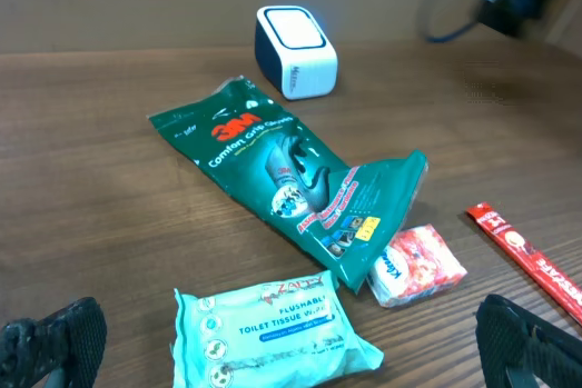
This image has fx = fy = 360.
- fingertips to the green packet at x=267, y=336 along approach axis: 8.9 cm
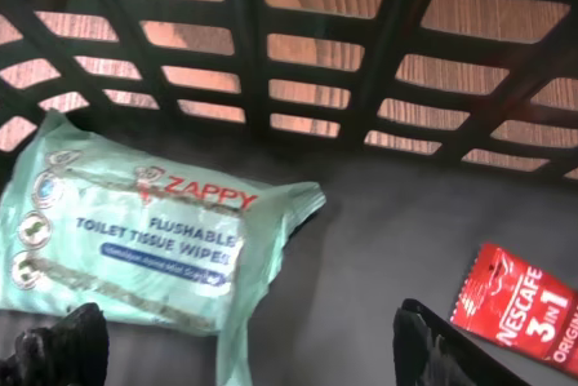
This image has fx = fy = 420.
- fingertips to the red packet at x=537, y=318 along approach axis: 4.2 cm
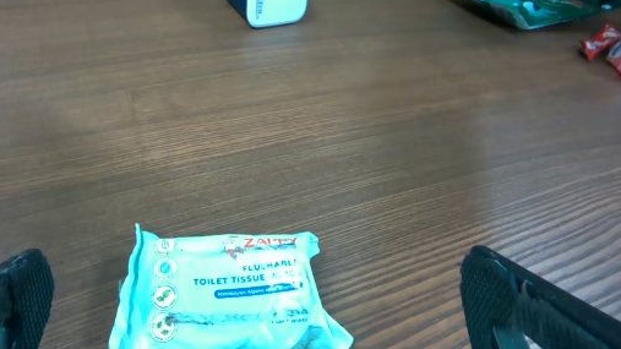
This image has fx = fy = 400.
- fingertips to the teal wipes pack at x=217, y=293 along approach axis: 8.6 cm
